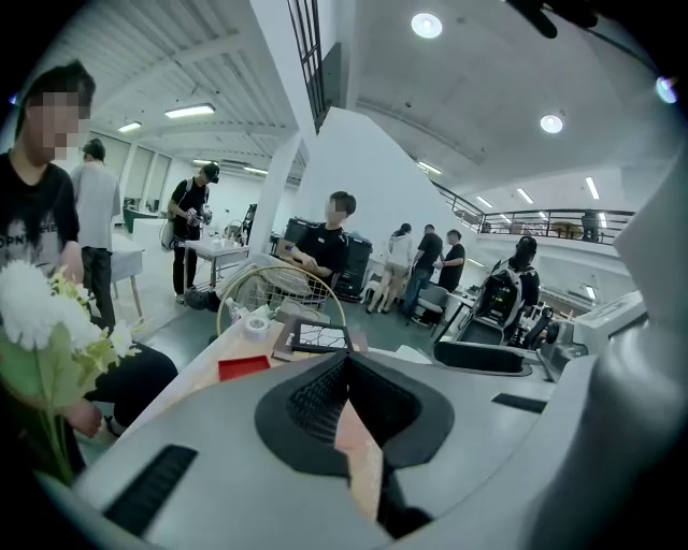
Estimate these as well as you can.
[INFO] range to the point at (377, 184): 267 cm.
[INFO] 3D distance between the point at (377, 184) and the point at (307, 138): 143 cm.
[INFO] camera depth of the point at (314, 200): 266 cm.
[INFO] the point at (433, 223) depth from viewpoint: 287 cm.
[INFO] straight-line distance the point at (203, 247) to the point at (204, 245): 6 cm.
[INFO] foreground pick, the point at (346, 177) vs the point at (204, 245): The point at (204, 245).
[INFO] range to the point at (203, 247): 126 cm.
